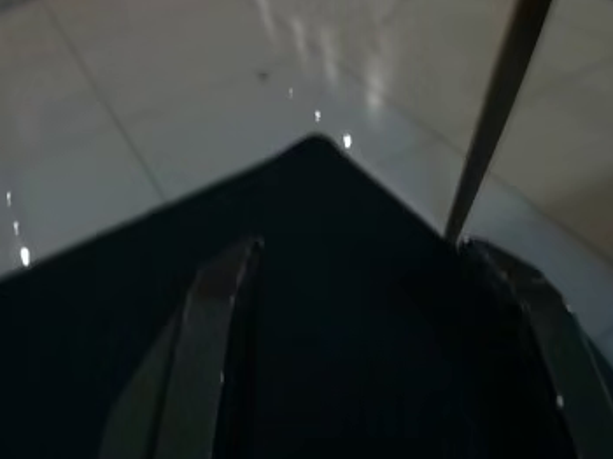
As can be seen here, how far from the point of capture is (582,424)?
0.235 feet

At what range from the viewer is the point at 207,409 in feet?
0.247

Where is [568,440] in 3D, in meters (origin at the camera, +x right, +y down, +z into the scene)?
(0.026, 0.021, 0.071)

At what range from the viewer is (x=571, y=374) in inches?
3.01

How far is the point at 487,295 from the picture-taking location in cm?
9.7

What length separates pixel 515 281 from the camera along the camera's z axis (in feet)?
0.309

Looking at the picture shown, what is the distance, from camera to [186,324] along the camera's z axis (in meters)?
0.087

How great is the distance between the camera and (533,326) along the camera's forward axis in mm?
84

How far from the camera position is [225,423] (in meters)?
0.075

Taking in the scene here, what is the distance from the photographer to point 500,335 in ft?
0.290
